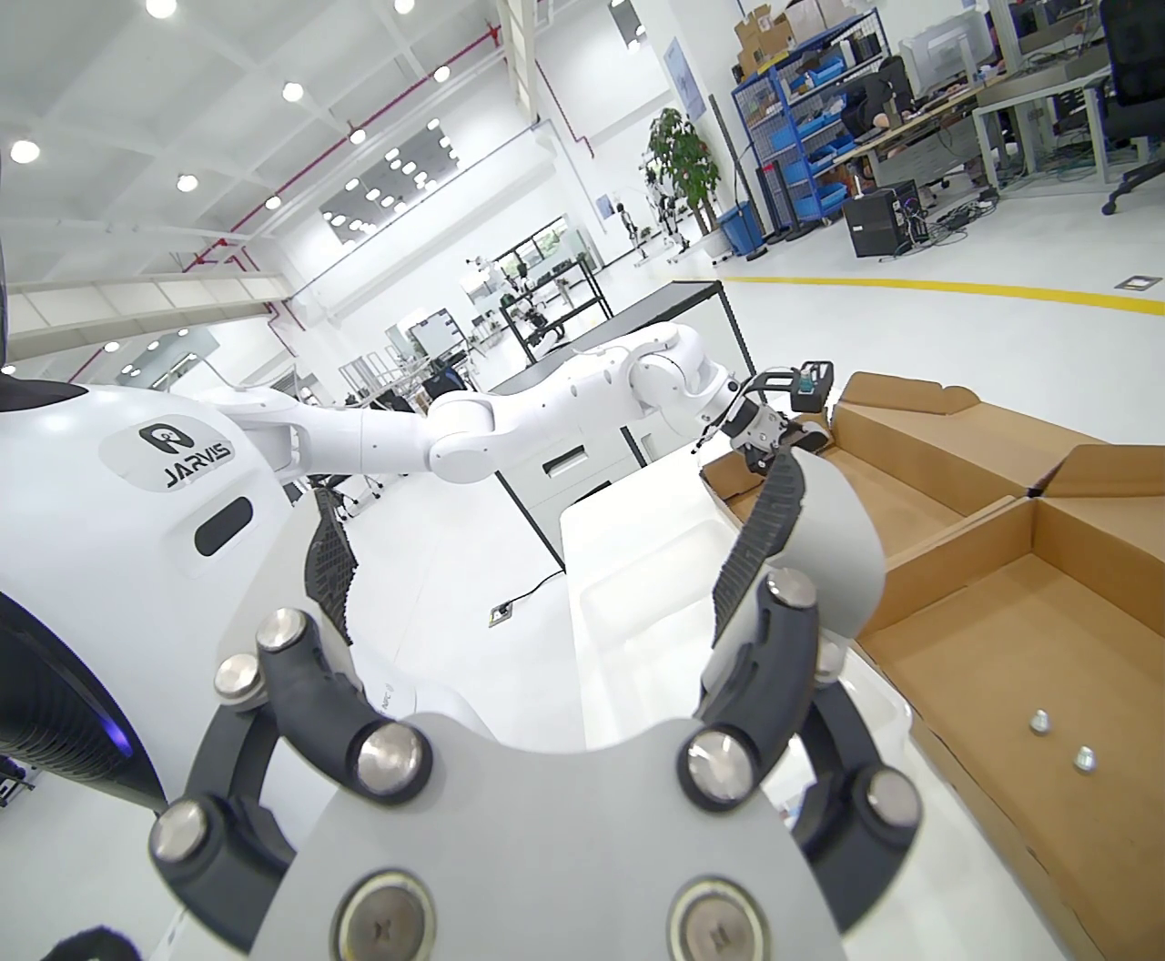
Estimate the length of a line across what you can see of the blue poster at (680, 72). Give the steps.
Actual size ≈ 67.5 cm
Edges: (668, 45), (700, 117)
Apparent size = √((700 - 668)² + (117 - 45)²) = 79 px
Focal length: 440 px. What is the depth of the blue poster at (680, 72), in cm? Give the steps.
Distance = focal length × actual size / apparent size = 440 × 67.5 / 79 = 375.9 cm
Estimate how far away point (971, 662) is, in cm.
34.7
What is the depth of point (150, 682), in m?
0.281
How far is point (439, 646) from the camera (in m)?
2.070
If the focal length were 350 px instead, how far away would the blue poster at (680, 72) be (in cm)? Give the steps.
Distance = focal length × actual size / apparent size = 350 × 67.5 / 79 = 299.1 cm
